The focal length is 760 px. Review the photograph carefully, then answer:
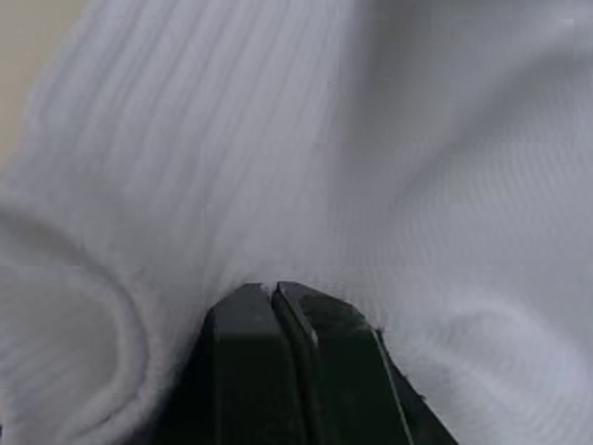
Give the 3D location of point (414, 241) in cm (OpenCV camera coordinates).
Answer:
(1.5, 0.3, 10.2)

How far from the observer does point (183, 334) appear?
0.073 metres

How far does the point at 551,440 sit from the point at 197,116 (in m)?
0.057

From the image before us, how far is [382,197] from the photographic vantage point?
0.099m

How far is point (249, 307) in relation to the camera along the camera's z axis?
0.256 ft

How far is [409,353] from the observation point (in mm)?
98

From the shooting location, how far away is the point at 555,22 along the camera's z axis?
108 mm

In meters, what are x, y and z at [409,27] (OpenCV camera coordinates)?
(0.015, -0.026, 0.104)

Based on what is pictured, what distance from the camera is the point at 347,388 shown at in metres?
0.066

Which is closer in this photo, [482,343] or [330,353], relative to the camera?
[330,353]

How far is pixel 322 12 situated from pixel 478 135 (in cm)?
2.6

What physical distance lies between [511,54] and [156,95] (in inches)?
1.96

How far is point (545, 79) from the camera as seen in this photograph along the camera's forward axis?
0.347ft

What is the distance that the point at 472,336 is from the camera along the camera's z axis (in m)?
0.100

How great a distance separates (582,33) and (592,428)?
0.171 feet

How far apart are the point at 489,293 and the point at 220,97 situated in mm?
43

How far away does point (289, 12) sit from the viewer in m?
0.097

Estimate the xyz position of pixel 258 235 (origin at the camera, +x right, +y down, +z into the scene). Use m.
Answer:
(-0.005, 0.002, 0.092)

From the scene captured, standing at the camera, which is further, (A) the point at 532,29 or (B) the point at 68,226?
(A) the point at 532,29

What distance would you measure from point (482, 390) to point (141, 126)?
5.3 cm

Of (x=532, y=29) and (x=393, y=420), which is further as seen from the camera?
(x=532, y=29)
